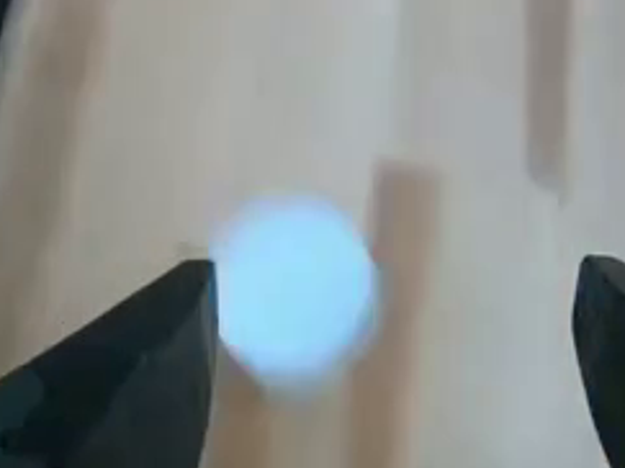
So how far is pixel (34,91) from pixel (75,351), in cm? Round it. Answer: 14cm
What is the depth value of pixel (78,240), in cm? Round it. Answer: 20cm
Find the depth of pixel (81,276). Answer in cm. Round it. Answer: 20cm
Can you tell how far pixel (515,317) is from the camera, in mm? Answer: 189mm
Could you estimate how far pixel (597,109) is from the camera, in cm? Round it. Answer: 20cm
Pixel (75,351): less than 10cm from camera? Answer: yes
